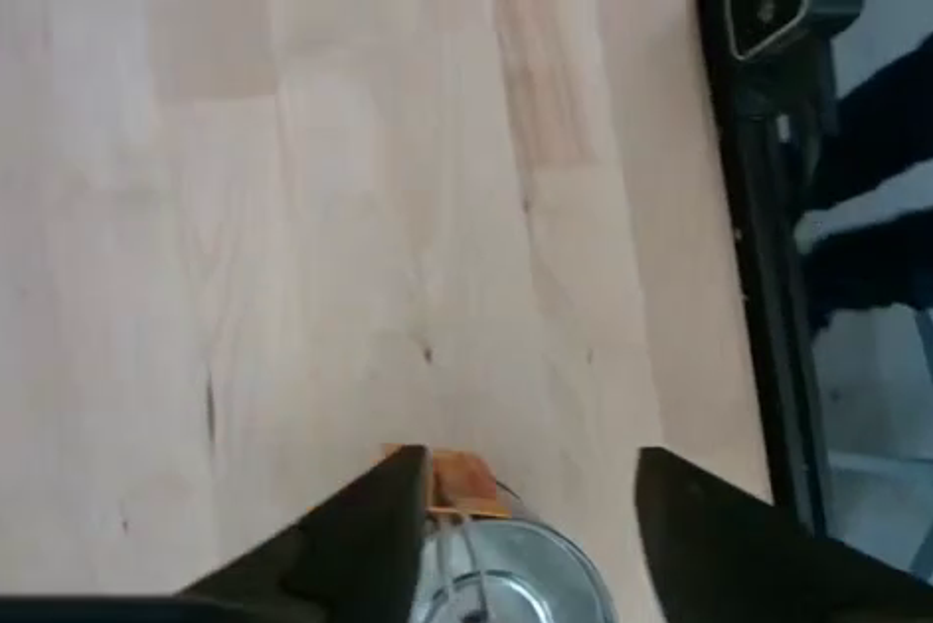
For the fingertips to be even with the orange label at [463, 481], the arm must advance 3.3in.
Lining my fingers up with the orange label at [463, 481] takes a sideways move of 0.5in to the left.
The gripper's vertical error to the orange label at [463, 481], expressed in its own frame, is 2.0in down.
